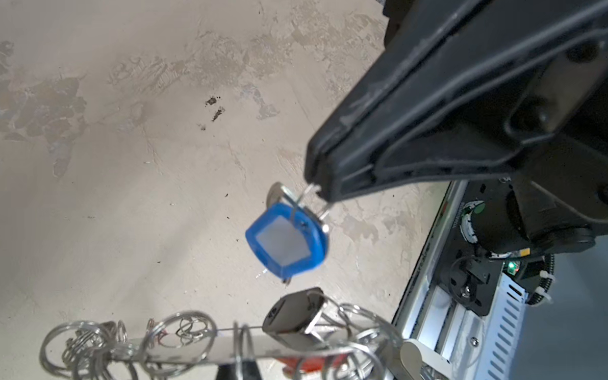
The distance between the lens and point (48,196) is 298 millimetres.
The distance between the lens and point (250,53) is 461 millimetres.
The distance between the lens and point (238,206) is 378 millimetres.
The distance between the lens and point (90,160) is 325 millimetres.
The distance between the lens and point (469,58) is 81 millimetres.
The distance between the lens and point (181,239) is 339 millimetres.
